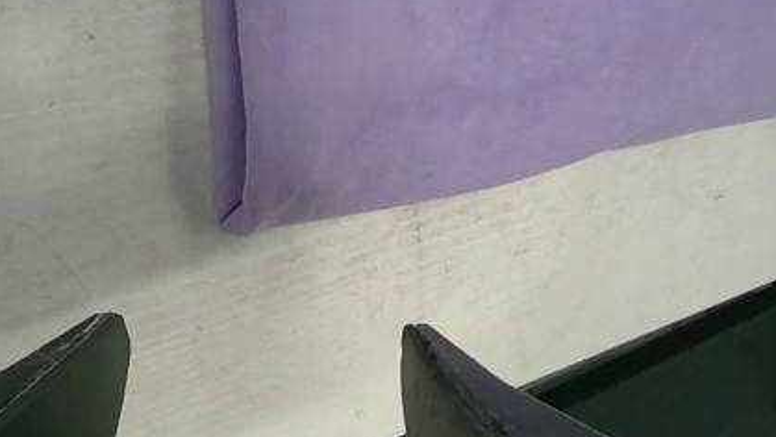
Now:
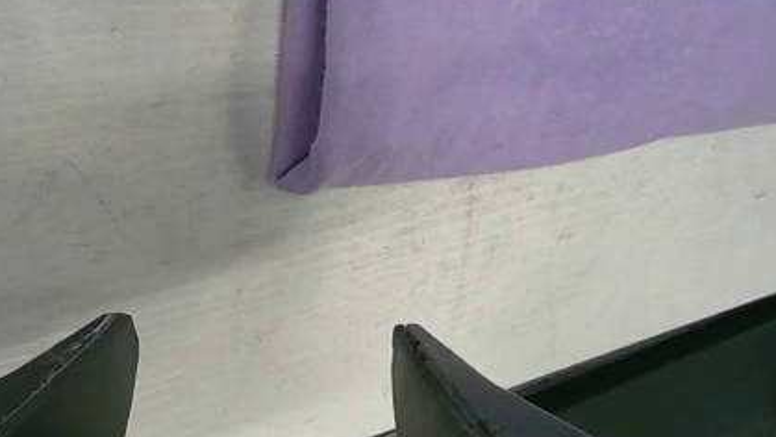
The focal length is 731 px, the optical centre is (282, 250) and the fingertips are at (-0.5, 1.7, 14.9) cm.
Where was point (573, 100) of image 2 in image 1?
[499, 127]
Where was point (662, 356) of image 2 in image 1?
[644, 359]
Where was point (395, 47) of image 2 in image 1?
[310, 96]
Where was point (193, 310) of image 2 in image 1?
[157, 348]
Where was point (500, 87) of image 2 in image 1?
[423, 122]
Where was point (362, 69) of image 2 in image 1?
[279, 119]
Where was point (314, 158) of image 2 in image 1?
[246, 202]
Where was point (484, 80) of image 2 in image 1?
[405, 117]
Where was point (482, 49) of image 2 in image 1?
[400, 89]
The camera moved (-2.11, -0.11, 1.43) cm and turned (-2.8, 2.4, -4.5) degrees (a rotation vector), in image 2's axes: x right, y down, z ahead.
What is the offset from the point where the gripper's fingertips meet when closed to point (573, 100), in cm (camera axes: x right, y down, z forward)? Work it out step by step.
Same point in image 1: (499, 127)
Lens distortion: small
With the camera's turn undone = (499, 127) rotated by (2.8, -2.4, 4.5) degrees = (478, 108)
Shift in x = 478 - 573 = -95 px
Pixels from centre = 478 - 282 = 196 px
Depth = (focal length * move right - pixels from centre * move ahead) / shift = (731 * (-2.11) - 196 * 1.43) / (-95) = (-1542.41 - 280.28) / (-95) = -1822.69 / (-95) = 19.2 cm
Right of the camera = (x - centre x) * depth / focal length = (573 - 282) * 19.2 / 731 = 7.6 cm
Down from the camera = (y - centre y) * depth / focal length = (100 - 250) * 19.2 / 731 = -3.9 cm
From the fingertips = (right, down, depth) - fingertips = (7.6, -3.9, 19.2) - (-0.5, 1.7, 14.9) = (8.1, -5.6, 4.3) cm
Would closing now pinch that exact spot? no
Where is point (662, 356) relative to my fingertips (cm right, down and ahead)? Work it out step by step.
Same point in image 1: (644, 359)
Lens distortion: small
With the camera's turn undone = (644, 359) rotated by (2.8, -2.4, 4.5) degrees = (596, 347)
Shift in x = 596 - 662 = -66 px
Pixels from centre = 596 - 282 = 314 px
Depth = (focal length * move right - pixels from centre * move ahead) / shift = (731 * (-2.11) - 314 * 1.43) / (-66) = (-1542.41 - 449.02) / (-66) = -1991.43 / (-66) = 30.2 cm
Right of the camera: about 15.9 cm
Down from the camera: about 4.4 cm
From the fingertips = (right, down, depth) - fingertips = (15.9, 4.4, 30.2) - (-0.5, 1.7, 14.9) = (16.4, 2.7, 15.3) cm
Would closing now pinch that exact spot? no
